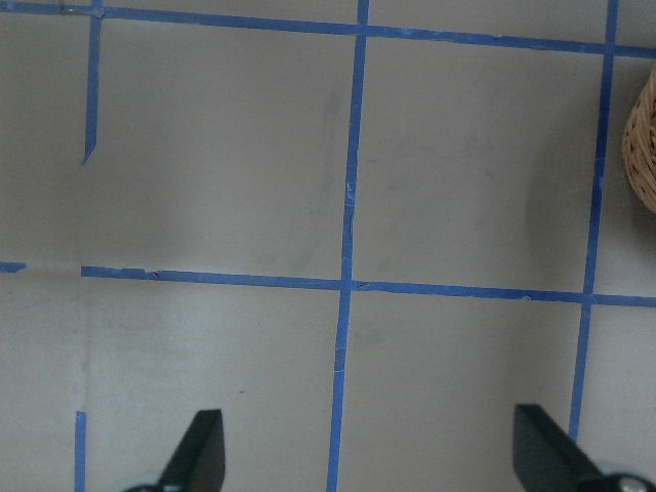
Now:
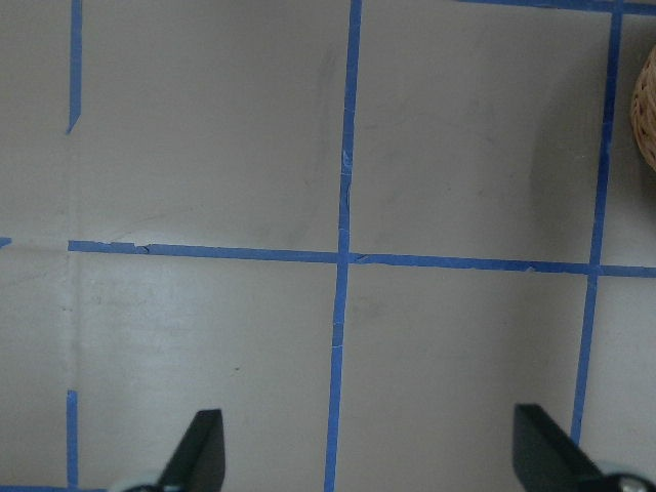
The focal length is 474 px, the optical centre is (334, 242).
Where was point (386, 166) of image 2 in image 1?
[388, 198]
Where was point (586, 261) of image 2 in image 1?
[580, 291]
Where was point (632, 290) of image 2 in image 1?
[624, 319]
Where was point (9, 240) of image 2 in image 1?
[24, 265]
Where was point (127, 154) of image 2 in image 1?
[140, 184]
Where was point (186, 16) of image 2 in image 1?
[198, 55]
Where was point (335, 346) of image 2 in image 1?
[337, 371]
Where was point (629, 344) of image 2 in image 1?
[622, 371]
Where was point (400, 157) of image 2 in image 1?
[401, 189]
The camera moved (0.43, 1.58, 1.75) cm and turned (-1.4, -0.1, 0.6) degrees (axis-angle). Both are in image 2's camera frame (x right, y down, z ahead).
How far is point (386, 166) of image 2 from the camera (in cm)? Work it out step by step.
Same point in image 1: (388, 198)
Lens distortion: small
Corrected for the turn = (388, 198) rotated by (1.4, 0.1, -0.6) degrees = (388, 186)
Disparity in y = 186 - 166 = 20 px
Pixels from centre = 186 - 242 = -56 px
Depth = (focal length * move down - pixels from centre * move ahead) / disparity = (474 * 1.58 - (-56) * 1.75) / 20 = (748.92 - (-98)) / 20 = 846.92 / 20 = 42.3 cm
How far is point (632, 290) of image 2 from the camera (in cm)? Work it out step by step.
Same point in image 1: (624, 319)
Lens distortion: small
Corrected for the turn = (624, 319) rotated by (1.4, 0.1, -0.6) degrees = (625, 304)
Disparity in y = 304 - 290 = 14 px
Pixels from centre = 304 - 242 = 62 px
Depth = (focal length * move down - pixels from centre * move ahead) / disparity = (474 * 1.58 - 62 * 1.75) / 14 = (748.92 - 108.5) / 14 = 640.42 / 14 = 45.7 cm
